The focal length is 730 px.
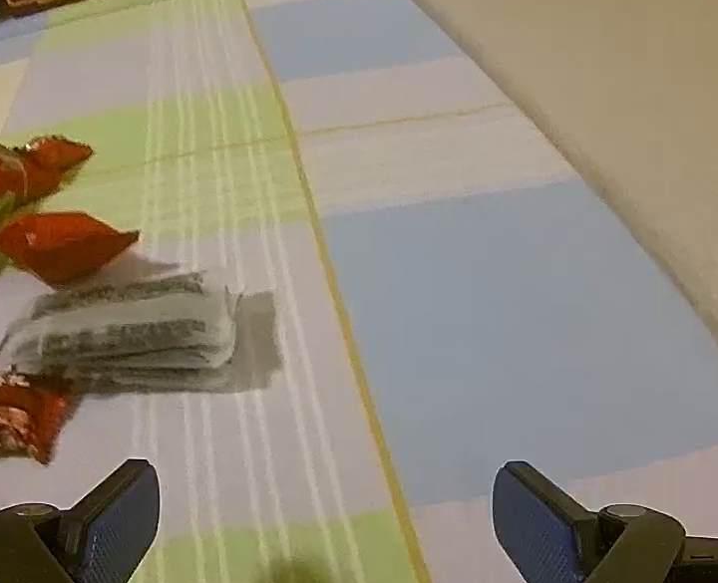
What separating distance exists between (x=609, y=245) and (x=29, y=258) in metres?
0.234

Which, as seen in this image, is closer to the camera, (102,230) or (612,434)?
(612,434)

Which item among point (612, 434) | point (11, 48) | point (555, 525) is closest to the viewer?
point (555, 525)

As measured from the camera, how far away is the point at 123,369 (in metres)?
0.241

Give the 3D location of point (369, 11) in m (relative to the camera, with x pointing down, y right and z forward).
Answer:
(-0.201, 0.009, 0.510)

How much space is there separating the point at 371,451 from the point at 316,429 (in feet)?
0.064

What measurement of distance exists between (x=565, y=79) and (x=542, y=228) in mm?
83

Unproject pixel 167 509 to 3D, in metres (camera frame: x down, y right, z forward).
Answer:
(0.064, -0.056, 0.207)

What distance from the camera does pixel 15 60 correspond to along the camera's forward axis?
52.1 centimetres

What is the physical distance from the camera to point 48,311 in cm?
24.9

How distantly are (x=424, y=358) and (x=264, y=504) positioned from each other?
7.4cm

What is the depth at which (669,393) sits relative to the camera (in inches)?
8.84

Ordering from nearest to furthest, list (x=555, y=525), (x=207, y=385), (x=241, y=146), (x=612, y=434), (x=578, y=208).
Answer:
(x=555, y=525)
(x=612, y=434)
(x=207, y=385)
(x=578, y=208)
(x=241, y=146)

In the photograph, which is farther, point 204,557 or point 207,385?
point 207,385

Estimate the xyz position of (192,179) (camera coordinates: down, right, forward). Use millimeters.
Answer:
(-54, -80, 351)

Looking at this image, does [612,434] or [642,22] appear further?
[642,22]

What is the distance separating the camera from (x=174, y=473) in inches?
8.56

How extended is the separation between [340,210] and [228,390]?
4.18 inches

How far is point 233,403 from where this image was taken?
239 mm

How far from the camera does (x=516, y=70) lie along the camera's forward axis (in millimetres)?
384

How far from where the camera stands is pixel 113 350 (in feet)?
0.776

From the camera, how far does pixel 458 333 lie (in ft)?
0.838

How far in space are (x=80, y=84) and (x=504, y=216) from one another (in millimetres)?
313
